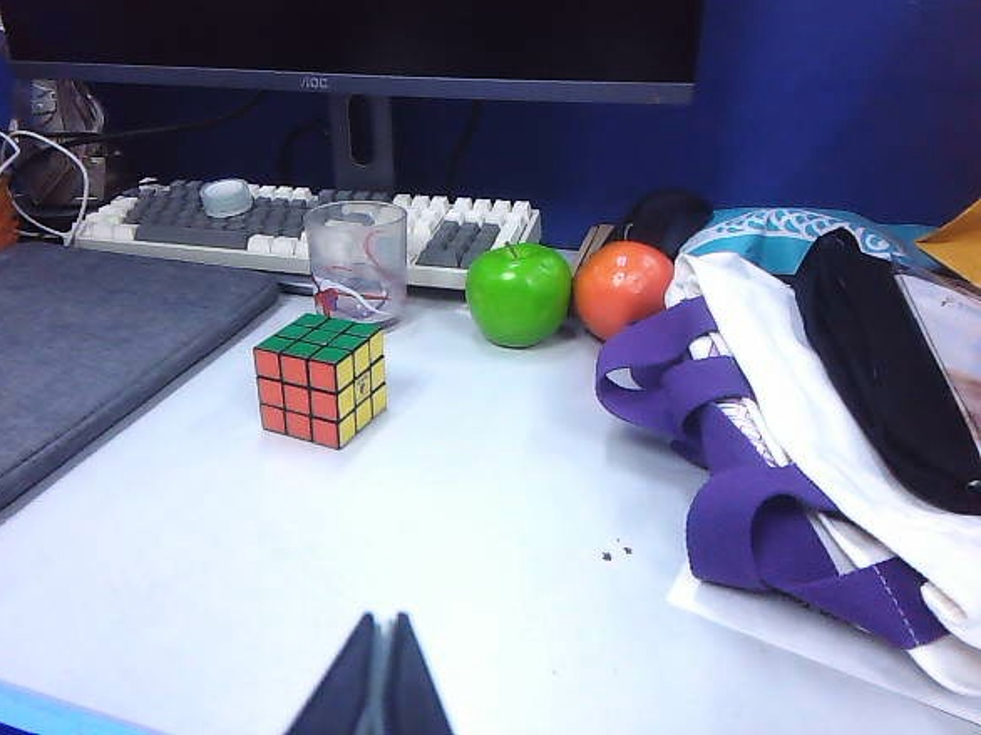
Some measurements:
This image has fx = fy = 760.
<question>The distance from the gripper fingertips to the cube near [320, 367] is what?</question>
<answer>34.6 centimeters.</answer>
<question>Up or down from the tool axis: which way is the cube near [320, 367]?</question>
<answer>Down.</answer>
